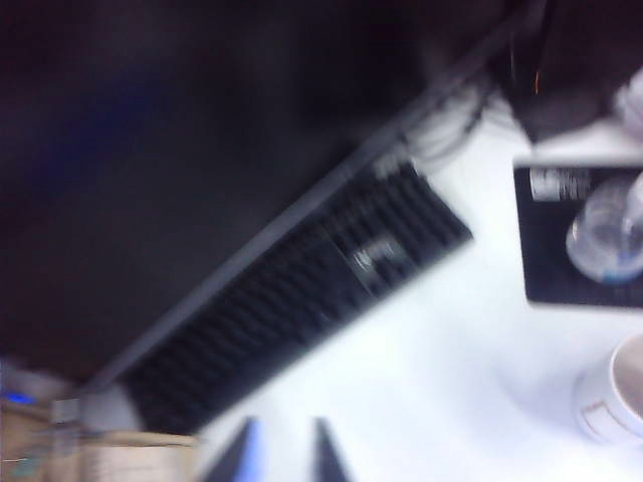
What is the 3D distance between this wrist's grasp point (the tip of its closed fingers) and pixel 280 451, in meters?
0.434

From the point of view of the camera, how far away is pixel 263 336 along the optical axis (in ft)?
1.664

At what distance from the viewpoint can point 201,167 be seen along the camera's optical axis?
1.106 feet

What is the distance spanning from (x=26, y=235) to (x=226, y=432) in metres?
0.318

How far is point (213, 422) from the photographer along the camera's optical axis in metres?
0.506

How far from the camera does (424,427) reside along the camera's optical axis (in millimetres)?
479

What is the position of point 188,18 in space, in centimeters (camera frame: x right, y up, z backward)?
(-8.0, 12.7, -26.1)

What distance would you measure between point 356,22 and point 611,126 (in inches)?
18.05

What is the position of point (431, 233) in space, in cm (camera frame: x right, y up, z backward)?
(12.0, 1.0, -53.7)

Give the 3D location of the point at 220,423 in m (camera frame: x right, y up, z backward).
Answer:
(-0.121, -0.201, -0.507)

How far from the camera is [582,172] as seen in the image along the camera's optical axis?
1.974ft

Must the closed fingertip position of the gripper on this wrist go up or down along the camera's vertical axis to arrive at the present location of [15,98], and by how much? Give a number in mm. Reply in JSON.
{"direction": "up", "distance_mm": 109}

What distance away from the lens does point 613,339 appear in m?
0.498

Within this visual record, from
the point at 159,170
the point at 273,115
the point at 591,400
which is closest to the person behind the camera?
the point at 159,170

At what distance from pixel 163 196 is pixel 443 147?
43.6 centimetres

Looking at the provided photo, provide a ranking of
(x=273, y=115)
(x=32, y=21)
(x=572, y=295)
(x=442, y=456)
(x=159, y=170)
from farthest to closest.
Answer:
(x=572, y=295)
(x=442, y=456)
(x=273, y=115)
(x=159, y=170)
(x=32, y=21)

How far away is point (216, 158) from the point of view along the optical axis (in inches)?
13.46

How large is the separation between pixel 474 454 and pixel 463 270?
0.667 ft

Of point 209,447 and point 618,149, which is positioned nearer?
point 209,447

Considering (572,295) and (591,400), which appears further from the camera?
(572,295)

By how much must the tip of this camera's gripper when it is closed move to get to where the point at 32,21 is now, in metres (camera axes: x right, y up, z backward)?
(-0.128, 0.140, -0.115)

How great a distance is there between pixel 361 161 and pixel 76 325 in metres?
0.304

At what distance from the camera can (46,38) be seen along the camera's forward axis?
21.9 cm

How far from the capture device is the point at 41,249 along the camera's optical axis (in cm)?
28.8

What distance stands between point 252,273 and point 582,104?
1.683 ft

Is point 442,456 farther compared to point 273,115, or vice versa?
point 442,456

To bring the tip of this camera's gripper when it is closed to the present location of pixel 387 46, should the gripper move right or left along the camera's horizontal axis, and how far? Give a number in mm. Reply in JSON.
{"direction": "right", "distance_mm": 59}
